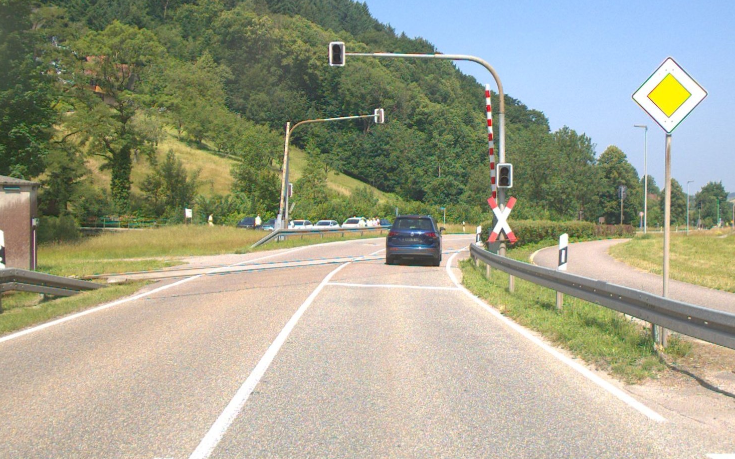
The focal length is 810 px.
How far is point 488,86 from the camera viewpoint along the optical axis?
23409mm

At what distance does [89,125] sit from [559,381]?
73.2 m

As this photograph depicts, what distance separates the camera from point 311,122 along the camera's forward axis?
39.5m

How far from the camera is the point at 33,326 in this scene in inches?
431

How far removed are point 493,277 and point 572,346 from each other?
1079 cm

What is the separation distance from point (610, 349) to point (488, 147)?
1466 centimetres

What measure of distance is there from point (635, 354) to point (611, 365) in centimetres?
29

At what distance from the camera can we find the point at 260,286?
17.9 metres

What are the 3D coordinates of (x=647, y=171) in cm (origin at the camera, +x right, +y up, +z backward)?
(1508, 302, -4314)

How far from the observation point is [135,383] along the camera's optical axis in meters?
7.49

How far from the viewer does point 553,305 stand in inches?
527

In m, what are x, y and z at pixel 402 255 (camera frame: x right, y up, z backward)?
(1.12, -0.78, -25.87)

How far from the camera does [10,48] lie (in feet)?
143

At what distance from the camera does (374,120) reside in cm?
3897

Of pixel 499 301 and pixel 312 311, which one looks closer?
pixel 312 311

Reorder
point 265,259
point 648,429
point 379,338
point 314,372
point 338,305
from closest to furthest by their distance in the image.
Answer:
point 648,429
point 314,372
point 379,338
point 338,305
point 265,259

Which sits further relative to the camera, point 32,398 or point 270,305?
point 270,305

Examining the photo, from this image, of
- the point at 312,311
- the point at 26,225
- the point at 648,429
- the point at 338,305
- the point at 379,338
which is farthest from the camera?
the point at 26,225

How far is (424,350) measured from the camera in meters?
9.65

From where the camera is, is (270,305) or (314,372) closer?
(314,372)

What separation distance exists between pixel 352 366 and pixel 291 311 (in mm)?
4937

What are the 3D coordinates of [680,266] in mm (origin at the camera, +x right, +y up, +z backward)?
(8202, -919, -20955)

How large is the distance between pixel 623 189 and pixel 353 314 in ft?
170
